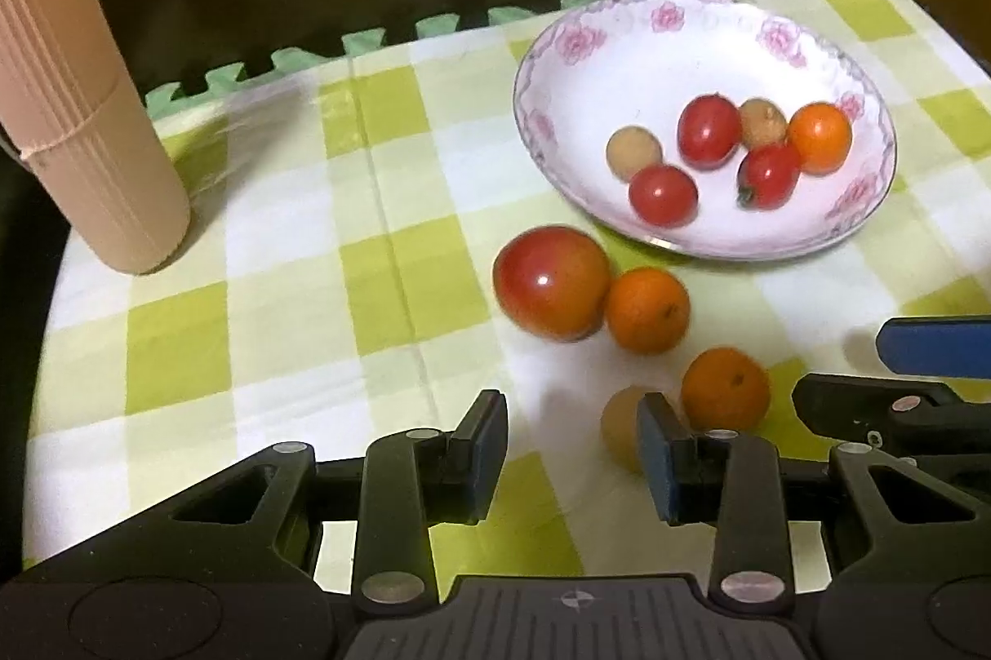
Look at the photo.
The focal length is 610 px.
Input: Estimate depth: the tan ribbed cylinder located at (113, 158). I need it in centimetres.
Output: 19.1 centimetres
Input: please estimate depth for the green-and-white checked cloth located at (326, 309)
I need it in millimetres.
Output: 240 millimetres
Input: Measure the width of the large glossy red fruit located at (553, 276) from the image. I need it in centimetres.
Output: 4.2 centimetres
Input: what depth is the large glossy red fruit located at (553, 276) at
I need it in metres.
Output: 0.214 metres
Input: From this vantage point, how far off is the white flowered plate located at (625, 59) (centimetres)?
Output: 31.8 centimetres
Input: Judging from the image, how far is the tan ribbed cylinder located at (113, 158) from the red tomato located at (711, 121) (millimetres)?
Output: 259 millimetres
